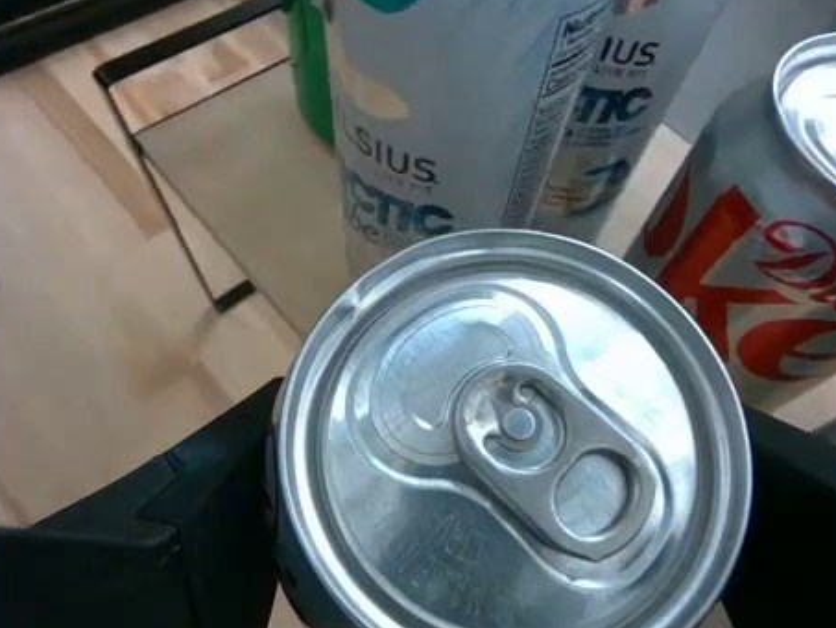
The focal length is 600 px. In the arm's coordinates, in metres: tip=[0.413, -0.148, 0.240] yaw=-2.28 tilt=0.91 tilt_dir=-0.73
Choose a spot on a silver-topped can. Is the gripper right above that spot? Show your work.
Silver-topped can: pixel (508, 431)
Where the gripper would land: (502, 410)
Gap right in the image ~ -0.004 m
Gap up in the image ~ -0.017 m
Image right, in the arm's axes = (cos(yaw), sin(yaw)) = (cos(-2.28), sin(-2.28)) = (-0.651, -0.759)
Image up, in the arm's axes = (-sin(yaw), cos(yaw)) = (0.759, -0.651)
Move = gap right * image right + gap up * image up = -0.004 * (-0.651, -0.759) + (-0.017) * (0.759, -0.651) = (-0.010, 0.014) m
Target = tip + move = (0.413, -0.148) + (-0.010, 0.014) = (0.403, -0.134) m
Distance to move = sqrt((-0.010)**2 + 0.014**2) = 0.017 m
Lined up (within 0.02 m)? 0.017 < 0.02, so yes
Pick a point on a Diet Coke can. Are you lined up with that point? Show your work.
Diet Coke can: pixel (835, 222)
Where the gripper would land: (502, 410)
Gap right in the image ~ 0.062 m
Gap up in the image ~ 0.031 m
Image right, in the arm's axes = (cos(yaw), sin(yaw)) = (cos(-2.28), sin(-2.28)) = (-0.651, -0.759)
Image up, in the arm's axes = (-sin(yaw), cos(yaw)) = (0.759, -0.651)
Move = gap right * image right + gap up * image up = 0.062 * (-0.651, -0.759) + 0.031 * (0.759, -0.651) = (-0.017, -0.067) m
Target = tip + move = (0.413, -0.148) + (-0.017, -0.067) = (0.396, -0.215) m
Distance to move = sqrt((-0.017)**2 + (-0.067)**2) = 0.069 m
Lined up (within 0.02 m)? 0.069 >= 0.02, so no
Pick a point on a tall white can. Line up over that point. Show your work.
Tall white can: pixel (493, 102)
Where the gripper would land: (502, 410)
Gap right in the image ~ -0.003 m
Gap up in the image ~ 0.048 m
Image right, in the arm's axes = (cos(yaw), sin(yaw)) = (cos(-2.28), sin(-2.28)) = (-0.651, -0.759)
Image up, in the arm's axes = (-sin(yaw), cos(yaw)) = (0.759, -0.651)
Move = gap right * image right + gap up * image up = -0.003 * (-0.651, -0.759) + 0.048 * (0.759, -0.651) = (0.038, -0.029) m
Target = tip + move = (0.413, -0.148) + (0.038, -0.029) = (0.451, -0.177) m
Distance to move = sqrt(0.038**2 + (-0.029)**2) = 0.048 m
Lined up already (within 0.02 m)? 0.048 >= 0.02, so no
